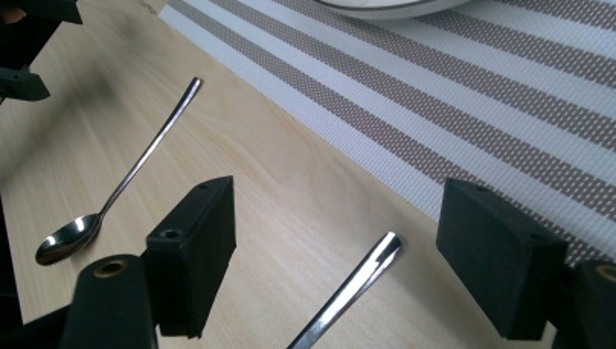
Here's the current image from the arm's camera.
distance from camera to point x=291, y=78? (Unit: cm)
20.9 centimetres
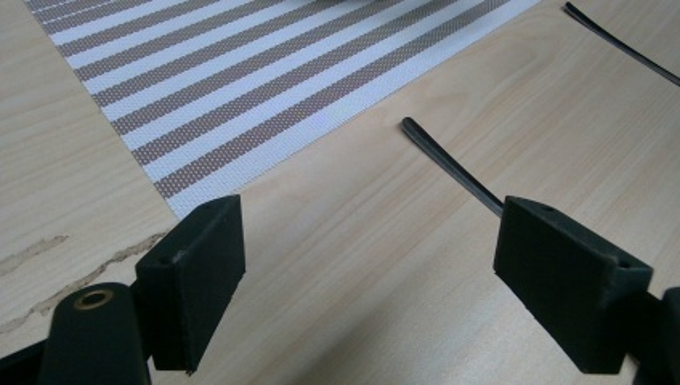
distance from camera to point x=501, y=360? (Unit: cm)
14.2 centimetres
